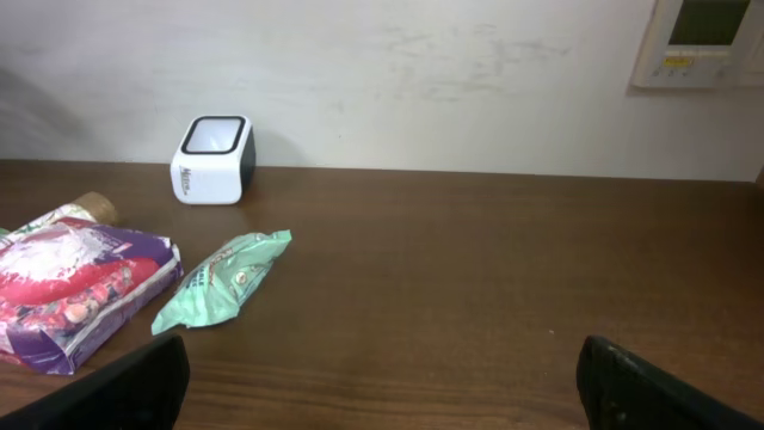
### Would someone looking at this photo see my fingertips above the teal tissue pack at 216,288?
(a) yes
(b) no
(b) no

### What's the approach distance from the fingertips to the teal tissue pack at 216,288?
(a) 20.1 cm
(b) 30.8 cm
(a) 20.1 cm

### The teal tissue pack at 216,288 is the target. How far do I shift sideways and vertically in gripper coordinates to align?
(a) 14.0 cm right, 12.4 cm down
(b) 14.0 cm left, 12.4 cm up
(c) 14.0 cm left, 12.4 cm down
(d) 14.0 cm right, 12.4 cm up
(c) 14.0 cm left, 12.4 cm down

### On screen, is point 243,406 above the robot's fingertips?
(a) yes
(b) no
(b) no

